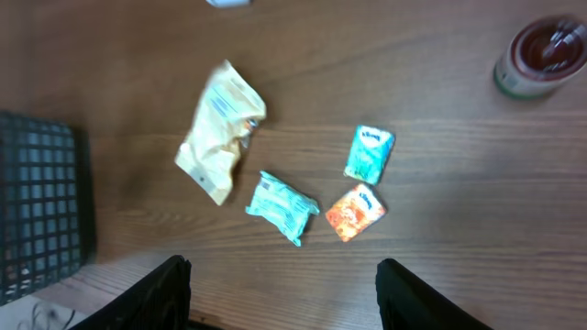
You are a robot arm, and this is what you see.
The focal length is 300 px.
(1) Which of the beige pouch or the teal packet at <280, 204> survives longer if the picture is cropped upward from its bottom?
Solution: the beige pouch
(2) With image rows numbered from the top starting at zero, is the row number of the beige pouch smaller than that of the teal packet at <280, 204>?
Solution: yes
